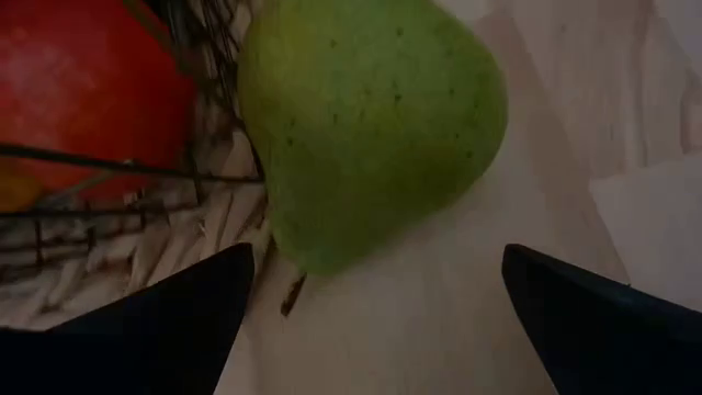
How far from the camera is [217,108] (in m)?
0.157

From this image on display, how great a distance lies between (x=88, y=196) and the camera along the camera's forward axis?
124 millimetres

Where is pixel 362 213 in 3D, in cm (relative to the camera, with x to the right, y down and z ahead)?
(0.3, 0.4, 10.6)

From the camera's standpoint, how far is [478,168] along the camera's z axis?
10.5cm

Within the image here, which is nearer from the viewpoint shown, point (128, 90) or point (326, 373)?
point (128, 90)

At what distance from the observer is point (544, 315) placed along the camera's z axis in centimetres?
8.8

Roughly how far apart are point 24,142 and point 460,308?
142 millimetres

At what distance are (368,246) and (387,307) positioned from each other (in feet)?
0.093

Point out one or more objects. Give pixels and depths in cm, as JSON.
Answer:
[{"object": "pear", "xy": [368, 121], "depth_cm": 9.3}]

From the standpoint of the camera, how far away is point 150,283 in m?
0.151

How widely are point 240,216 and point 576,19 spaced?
0.155 meters

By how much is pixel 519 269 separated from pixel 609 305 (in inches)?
1.20

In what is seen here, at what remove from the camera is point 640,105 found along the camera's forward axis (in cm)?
12.5

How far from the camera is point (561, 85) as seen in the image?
0.438 feet

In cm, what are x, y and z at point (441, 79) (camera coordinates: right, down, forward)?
(2.3, -3.1, 9.2)

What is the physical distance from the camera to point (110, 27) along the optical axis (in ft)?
0.333

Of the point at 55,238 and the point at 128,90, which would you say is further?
the point at 55,238

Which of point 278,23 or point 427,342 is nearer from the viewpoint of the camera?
point 278,23
